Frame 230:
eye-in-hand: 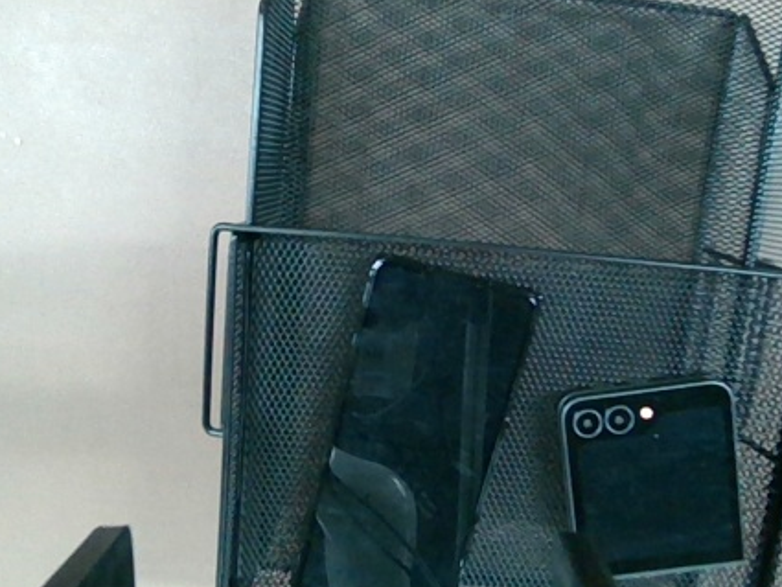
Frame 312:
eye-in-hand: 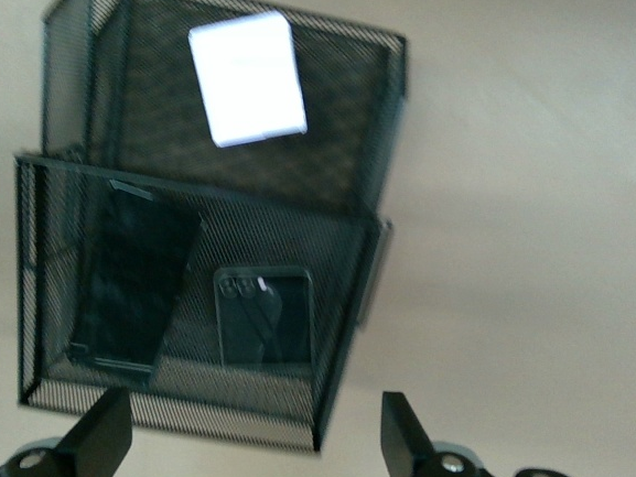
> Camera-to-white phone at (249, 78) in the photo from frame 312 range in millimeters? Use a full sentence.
In camera coordinates, the white phone at (249, 78) in the photo from frame 312 has a depth of 396 mm.
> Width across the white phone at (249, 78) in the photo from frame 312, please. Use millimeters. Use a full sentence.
The estimated width of the white phone at (249, 78) in the photo from frame 312 is 93 mm.
